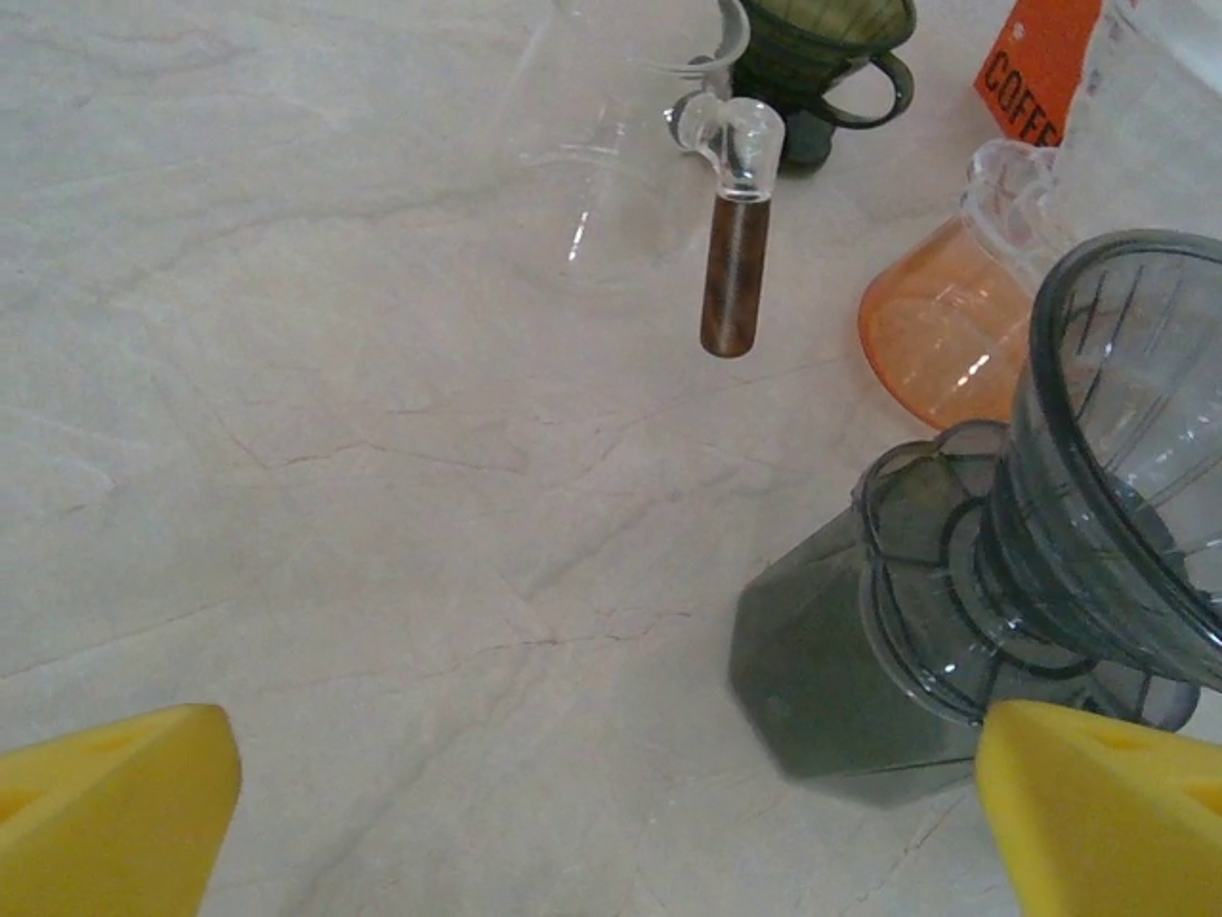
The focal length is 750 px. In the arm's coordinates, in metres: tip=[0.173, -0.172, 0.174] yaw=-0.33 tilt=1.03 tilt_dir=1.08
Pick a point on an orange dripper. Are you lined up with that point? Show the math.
Orange dripper: at (946, 316)
Going straight down, the gripper lands at: (468, 847)
Gap right in the image ≈ 0.178 m
Gap up in the image ≈ 0.199 m
Image right, in the arm's axes = (cos(yaw), sin(yaw)) = (cos(-0.33), sin(-0.33)) = (0.946, -0.324)
Image up, in the arm's axes = (-sin(yaw), cos(yaw)) = (0.324, 0.946)
Move = gap right · image right + gap up · image up = 0.178 · (0.946, -0.324) + 0.199 · (0.324, 0.946) = (0.233, 0.131) m
New position = tip + move = (0.173, -0.172) + (0.233, 0.131) = (0.406, -0.041) m
Distance to move = √(0.233² + 0.131²) = 0.267 m
Lined up (within 0.02 m)? 0.267 ≥ 0.02, so no
